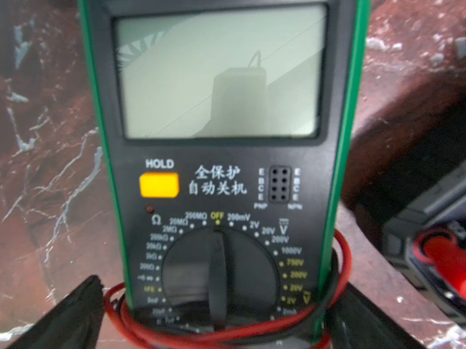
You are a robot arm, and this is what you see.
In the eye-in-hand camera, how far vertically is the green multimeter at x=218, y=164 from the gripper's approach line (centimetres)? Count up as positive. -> 5.2
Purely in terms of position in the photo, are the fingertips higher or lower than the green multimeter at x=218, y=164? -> lower
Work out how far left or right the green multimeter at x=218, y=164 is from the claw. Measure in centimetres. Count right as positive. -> 0.2
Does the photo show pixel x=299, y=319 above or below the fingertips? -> below
